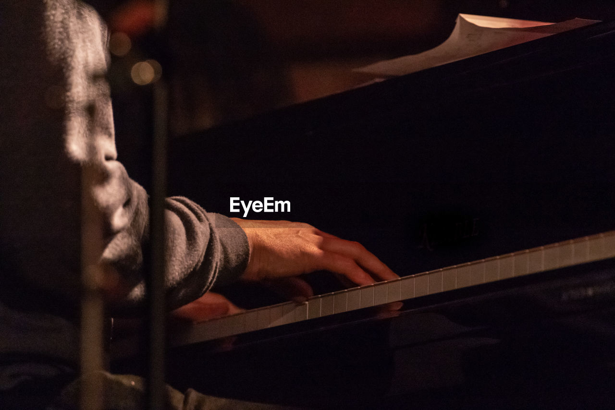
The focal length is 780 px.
(1) What depth would a depth sensor at the camera report for the sheet music?
Solution: About 89.1 centimeters.
(2) Find the depth of the spot at x=249, y=161.
Solution: Its depth is about 90.4 centimeters.
(3) How much distance separates the camera from the spot at x=231, y=84?
Solution: Somewhere near 89.5 centimeters.
(4) How far from the camera would you say the spot at x=177, y=144 is?
Solution: The camera is 89.6 centimeters from the spot at x=177, y=144.
(5) What's the z-distance of the spot at x=239, y=352 from the camera?
Solution: About 91.5 centimeters.
(6) If you stretched a string from the sheet music @ x=473, y=42 straight to the spot at x=177, y=144, how long would it be?
Solution: Estimated: 35.9 centimeters.
